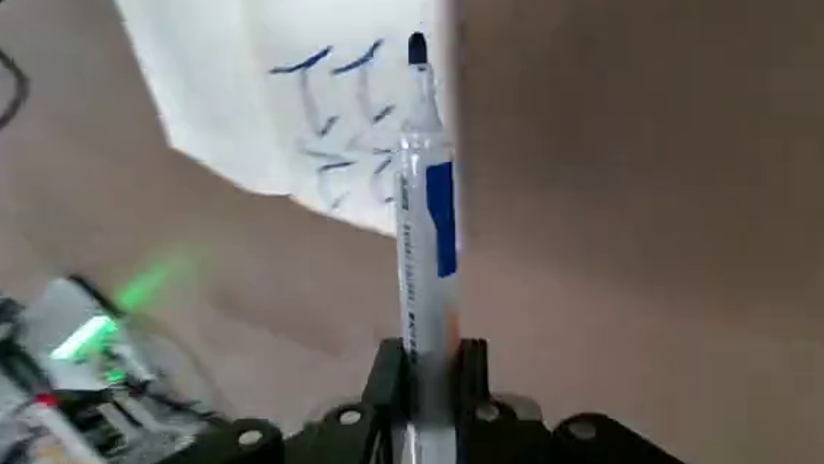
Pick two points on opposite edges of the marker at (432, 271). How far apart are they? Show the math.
Real size: about 1.4 cm
Endpoints: (399, 273), (456, 271)
Size in pixels = sqrt((456 - 399)^2 + (273 - 271)^2) = 57 px
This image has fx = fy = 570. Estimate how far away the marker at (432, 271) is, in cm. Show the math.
Distance from the camera = focal length * real size / size in pixels = 570 * 1.4 / 57 = 14.0 cm
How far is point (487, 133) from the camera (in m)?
0.313
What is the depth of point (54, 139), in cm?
62.5
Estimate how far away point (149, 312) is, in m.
0.797
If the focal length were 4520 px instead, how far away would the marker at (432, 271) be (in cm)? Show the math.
Distance from the camera = focal length * real size / size in pixels = 4520 * 1.4 / 57 = 111.0 cm
